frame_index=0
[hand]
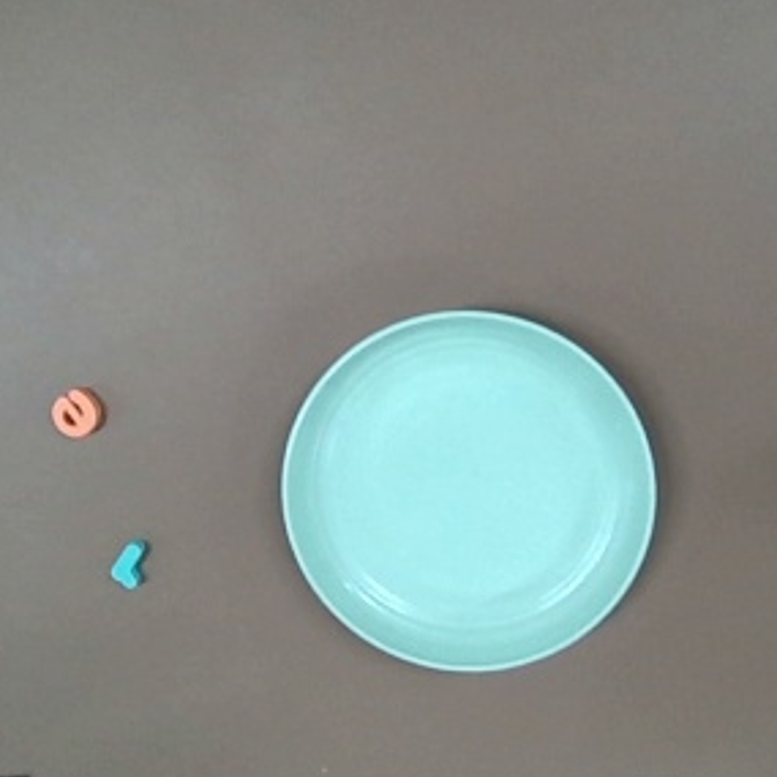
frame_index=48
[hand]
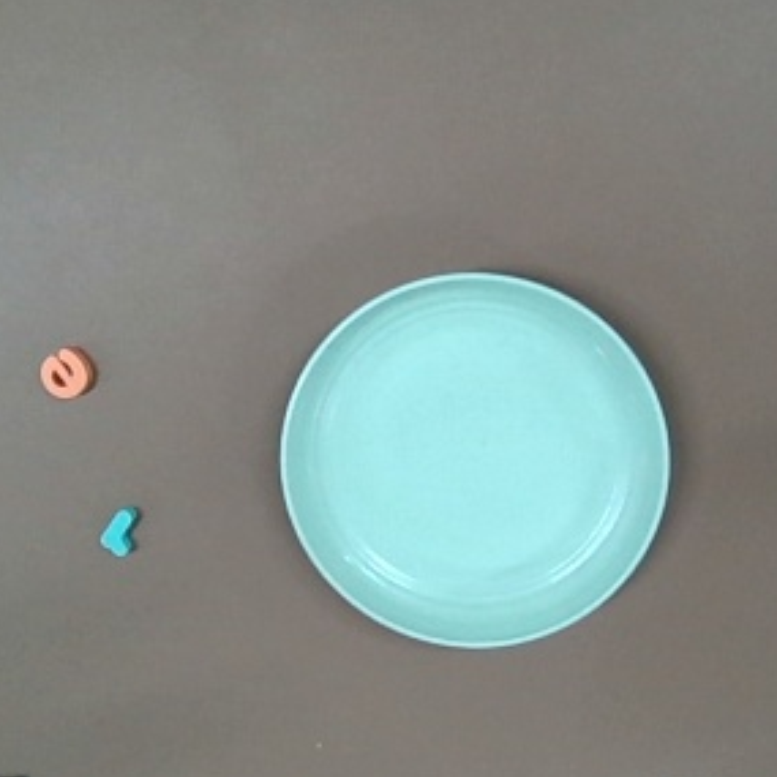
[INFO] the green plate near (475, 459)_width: 200 millimeters.
